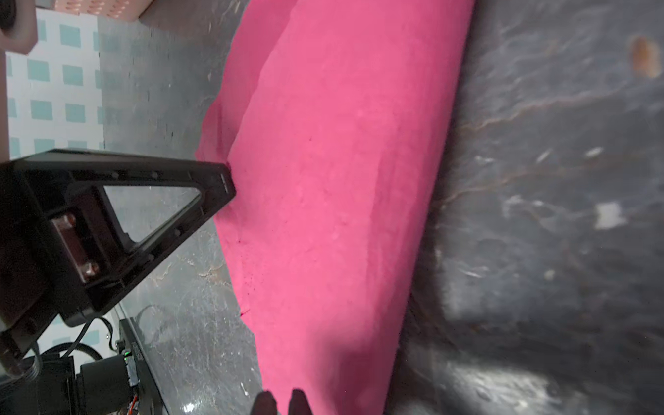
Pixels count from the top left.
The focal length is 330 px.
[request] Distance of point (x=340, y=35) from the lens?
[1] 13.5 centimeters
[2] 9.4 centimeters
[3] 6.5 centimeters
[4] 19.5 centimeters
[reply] 2
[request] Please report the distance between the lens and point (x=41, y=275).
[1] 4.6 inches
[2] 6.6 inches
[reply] 1
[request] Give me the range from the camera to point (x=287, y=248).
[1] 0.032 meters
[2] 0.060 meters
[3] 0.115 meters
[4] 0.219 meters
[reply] 3
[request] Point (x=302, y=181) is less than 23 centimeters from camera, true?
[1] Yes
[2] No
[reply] 1
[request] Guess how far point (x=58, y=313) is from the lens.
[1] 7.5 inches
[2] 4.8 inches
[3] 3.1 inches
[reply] 2
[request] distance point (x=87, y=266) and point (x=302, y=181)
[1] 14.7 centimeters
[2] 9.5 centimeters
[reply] 2
